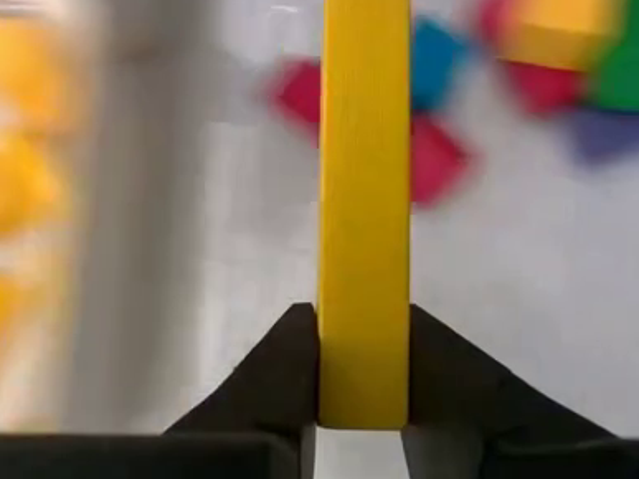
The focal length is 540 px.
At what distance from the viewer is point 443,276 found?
240 mm

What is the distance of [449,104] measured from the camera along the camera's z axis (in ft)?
0.828

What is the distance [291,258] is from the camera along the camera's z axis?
0.244 m

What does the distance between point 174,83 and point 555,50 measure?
17.2cm

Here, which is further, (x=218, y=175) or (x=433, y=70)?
(x=218, y=175)

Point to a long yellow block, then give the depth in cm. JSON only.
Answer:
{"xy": [365, 169], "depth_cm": 8.7}

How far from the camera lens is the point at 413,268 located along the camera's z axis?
0.241 meters

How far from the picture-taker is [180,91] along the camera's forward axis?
261 millimetres

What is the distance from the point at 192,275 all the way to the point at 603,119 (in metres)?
0.191

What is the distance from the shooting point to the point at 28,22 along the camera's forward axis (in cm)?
20.8

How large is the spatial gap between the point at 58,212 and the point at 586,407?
0.787ft

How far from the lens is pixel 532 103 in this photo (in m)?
0.238

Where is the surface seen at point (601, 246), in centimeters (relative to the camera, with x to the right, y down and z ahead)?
(12.2, 0.3, 23.8)

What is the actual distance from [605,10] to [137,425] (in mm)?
256

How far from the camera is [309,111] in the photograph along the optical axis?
0.791 ft

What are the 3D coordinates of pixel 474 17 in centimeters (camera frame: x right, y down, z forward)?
(7.1, -10.2, 24.9)

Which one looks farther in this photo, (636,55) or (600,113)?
(600,113)

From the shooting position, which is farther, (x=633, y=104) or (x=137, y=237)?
(x=137, y=237)
